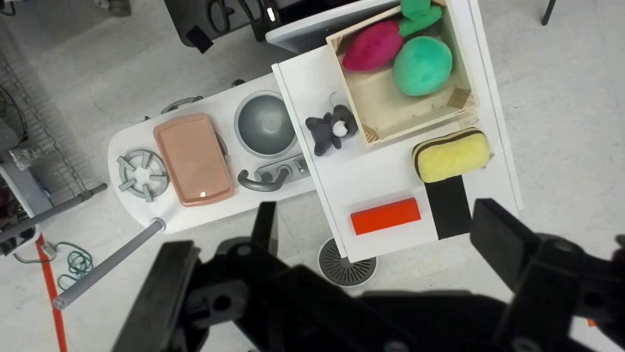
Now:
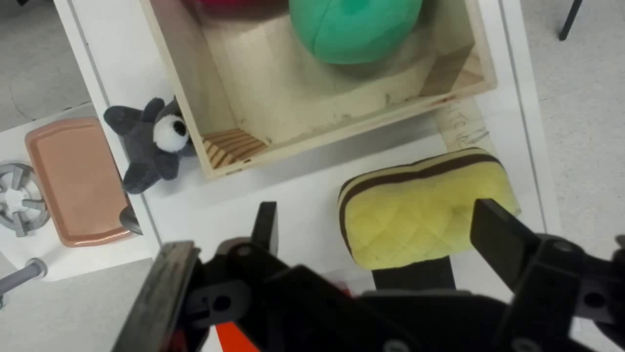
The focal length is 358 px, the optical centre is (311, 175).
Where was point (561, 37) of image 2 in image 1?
[543, 22]
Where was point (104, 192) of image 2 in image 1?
[210, 166]
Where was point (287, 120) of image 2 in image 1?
[385, 118]
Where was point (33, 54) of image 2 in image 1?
[107, 59]
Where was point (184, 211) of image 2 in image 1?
[333, 165]
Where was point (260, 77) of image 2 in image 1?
[372, 99]
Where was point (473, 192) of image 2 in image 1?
[473, 147]
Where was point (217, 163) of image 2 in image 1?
[370, 140]
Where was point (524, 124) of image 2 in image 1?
[494, 115]
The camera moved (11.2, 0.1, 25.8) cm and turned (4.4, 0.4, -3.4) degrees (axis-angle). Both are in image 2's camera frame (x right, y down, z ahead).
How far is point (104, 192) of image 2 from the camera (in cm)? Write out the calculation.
Same point in image 1: (210, 166)
Lens distortion: small
With the camera's turn undone = (210, 166) rotated by (-4.4, -0.4, 3.4) degrees = (207, 187)
Shift in x = 207 - 104 = 103 px
Pixels from centre = 207 - 311 = -104 px
Depth = (focal length * move right - pixels from centre * move ahead) / shift = (358 * 11.2 - (-104) * 25.8) / 103 = (4009.6 - (-2683.2)) / 103 = 6692.8 / 103 = 65.0 cm
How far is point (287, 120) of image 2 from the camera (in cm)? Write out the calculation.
Same point in image 1: (385, 118)
Lens distortion: small
With the camera's turn undone = (385, 118) rotated by (-4.4, -0.4, 3.4) degrees = (384, 150)
Shift in x = 384 - 287 = 97 px
Pixels from centre = 384 - 311 = 73 px
Depth = (focal length * move right - pixels from centre * move ahead) / shift = (358 * 11.2 - 73 * 25.8) / 97 = (4009.6 - 1883.4) / 97 = 2126.2 / 97 = 21.9 cm
